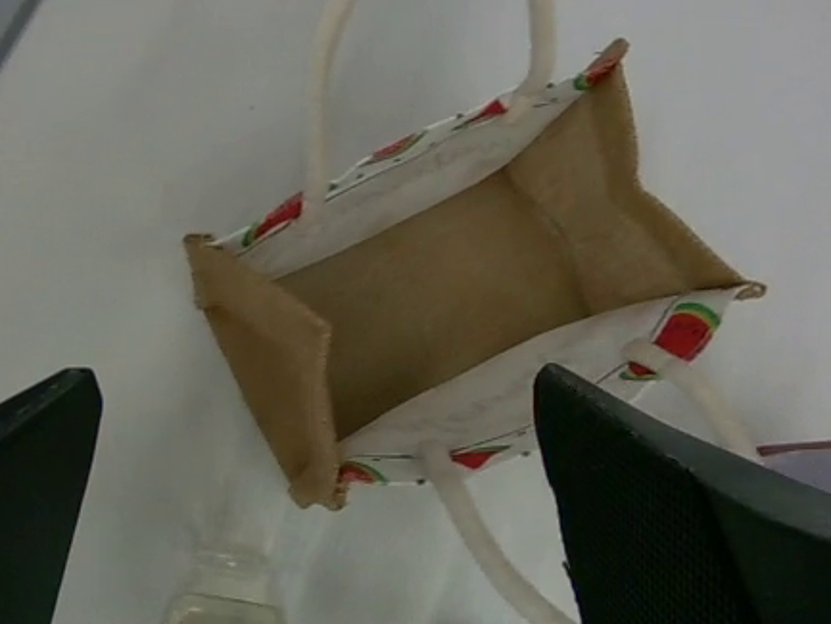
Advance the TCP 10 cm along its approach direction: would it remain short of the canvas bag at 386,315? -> yes
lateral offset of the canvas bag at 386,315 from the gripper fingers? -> right: 1.8 in
